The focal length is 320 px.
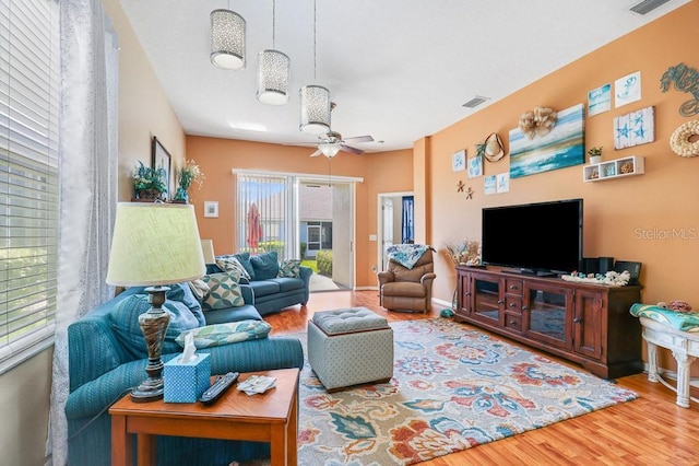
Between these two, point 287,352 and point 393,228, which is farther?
point 393,228

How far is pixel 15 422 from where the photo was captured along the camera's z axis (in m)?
1.32

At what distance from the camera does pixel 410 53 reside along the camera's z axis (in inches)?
125

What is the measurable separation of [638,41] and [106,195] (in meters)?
4.34

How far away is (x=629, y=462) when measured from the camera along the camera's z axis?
171cm

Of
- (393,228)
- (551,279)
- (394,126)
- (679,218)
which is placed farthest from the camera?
(393,228)

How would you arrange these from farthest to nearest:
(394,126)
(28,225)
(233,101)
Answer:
(394,126) > (233,101) > (28,225)

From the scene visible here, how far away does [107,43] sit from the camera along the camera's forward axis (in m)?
2.05

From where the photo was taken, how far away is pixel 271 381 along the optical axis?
136cm

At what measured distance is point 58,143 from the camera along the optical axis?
1598 millimetres

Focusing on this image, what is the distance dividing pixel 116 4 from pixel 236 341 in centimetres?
262

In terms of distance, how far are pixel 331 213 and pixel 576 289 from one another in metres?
5.83

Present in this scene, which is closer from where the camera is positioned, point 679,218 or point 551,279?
point 679,218

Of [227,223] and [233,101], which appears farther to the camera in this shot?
[227,223]

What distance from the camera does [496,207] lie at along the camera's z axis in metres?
4.08

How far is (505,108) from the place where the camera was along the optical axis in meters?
4.26

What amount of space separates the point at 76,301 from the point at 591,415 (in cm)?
313

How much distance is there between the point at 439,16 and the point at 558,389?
312 centimetres

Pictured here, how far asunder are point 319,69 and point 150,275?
303cm

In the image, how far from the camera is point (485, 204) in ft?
15.1

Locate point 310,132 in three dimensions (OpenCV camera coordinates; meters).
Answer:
(-0.36, -0.92, 2.96)

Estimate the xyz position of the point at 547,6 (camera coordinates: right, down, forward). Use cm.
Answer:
(156, -178, 252)

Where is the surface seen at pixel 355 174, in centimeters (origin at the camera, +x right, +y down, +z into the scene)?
(13, -128, 706)
